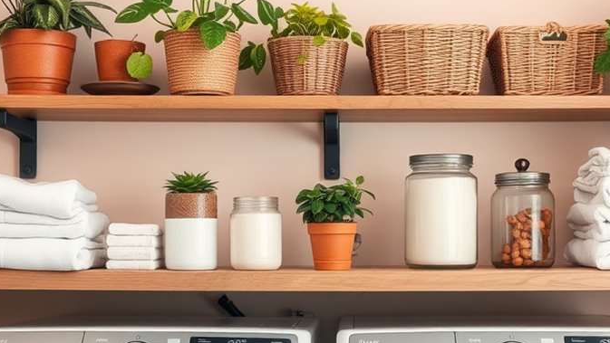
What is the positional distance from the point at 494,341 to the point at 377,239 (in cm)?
49

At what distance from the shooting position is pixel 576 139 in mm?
1964

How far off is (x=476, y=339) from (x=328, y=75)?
2.08 feet

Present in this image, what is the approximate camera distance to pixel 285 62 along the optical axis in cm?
175

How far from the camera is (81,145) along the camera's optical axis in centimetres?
200

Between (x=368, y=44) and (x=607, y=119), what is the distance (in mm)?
617

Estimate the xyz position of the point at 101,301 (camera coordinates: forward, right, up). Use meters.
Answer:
(1.99, -0.50, -0.32)

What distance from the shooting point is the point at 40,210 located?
1.64m

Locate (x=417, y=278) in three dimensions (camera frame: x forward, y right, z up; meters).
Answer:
(1.62, 0.22, -0.21)

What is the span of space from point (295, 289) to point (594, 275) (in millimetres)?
594

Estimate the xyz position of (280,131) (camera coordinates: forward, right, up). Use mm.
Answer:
(1981, -59, 97)

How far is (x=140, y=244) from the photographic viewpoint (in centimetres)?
169

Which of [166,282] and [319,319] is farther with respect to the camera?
[319,319]

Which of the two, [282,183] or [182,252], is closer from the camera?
[182,252]

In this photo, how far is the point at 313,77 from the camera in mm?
1739

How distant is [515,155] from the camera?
1.96 m

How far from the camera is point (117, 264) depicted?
1.68 meters

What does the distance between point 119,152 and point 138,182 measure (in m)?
0.09

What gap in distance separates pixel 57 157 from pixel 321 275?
776 millimetres

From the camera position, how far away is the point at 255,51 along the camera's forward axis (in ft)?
6.12

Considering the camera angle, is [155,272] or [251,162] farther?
[251,162]
